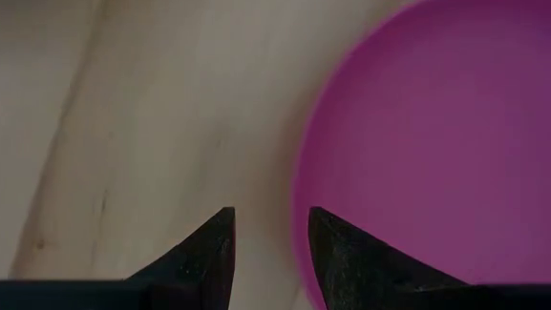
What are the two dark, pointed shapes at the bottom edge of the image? The fingers of a gripper
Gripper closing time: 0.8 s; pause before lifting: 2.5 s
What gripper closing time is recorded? 0.8 s
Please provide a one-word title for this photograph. Closeup
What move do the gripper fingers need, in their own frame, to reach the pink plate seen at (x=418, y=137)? right 0.081 m, up 0.015 m and forward 0.064 m
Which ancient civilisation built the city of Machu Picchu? Machu Picchu was built by the Inca civilisation.
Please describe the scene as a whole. The image is a dim, slightly blurred close view of a pale, wood-like surface. A smooth magenta object with a curved edge, resembling a plate, occupies much of the right side. Two dark gripper fingers extend into view from the bottom.
